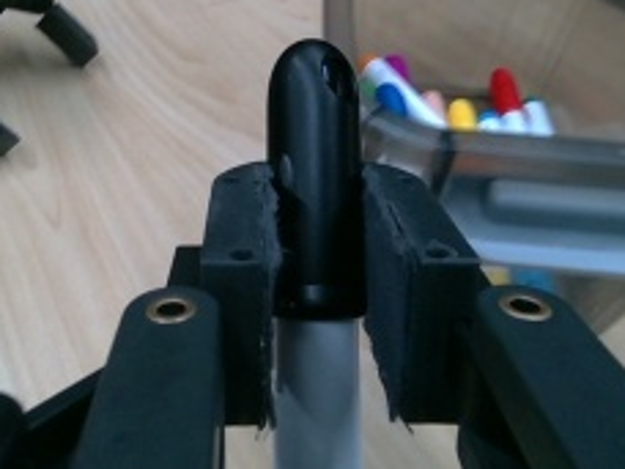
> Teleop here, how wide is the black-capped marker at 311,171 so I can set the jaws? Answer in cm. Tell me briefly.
The black-capped marker at 311,171: about 1.5 cm.
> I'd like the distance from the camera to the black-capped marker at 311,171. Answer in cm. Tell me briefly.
Looks like 10.1 cm.
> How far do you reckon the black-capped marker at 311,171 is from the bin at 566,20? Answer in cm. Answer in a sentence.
I get 31.4 cm.
